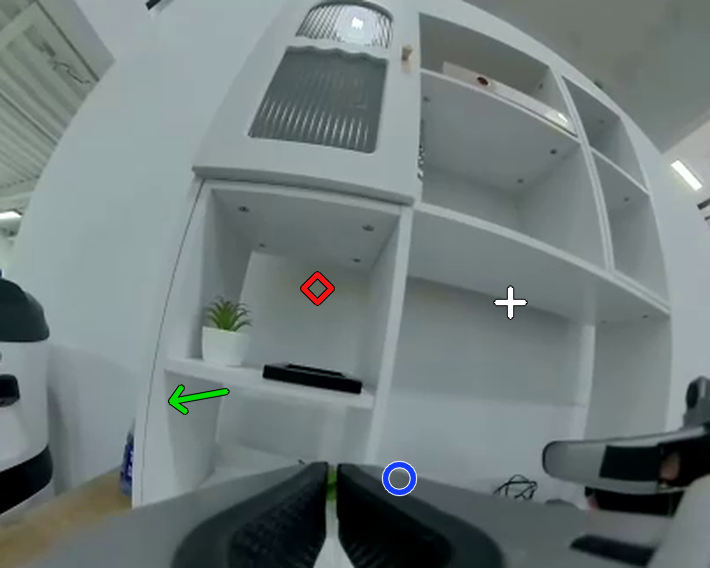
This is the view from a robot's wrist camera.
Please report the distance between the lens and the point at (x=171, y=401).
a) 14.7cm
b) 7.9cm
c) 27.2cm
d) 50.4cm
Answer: c
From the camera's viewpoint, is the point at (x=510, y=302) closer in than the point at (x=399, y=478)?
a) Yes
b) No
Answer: b
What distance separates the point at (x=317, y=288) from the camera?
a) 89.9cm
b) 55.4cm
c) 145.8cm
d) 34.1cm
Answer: b
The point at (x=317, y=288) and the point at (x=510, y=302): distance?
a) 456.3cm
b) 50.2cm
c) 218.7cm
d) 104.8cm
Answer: b
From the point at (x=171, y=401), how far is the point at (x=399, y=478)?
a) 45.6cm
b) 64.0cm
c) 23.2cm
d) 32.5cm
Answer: d
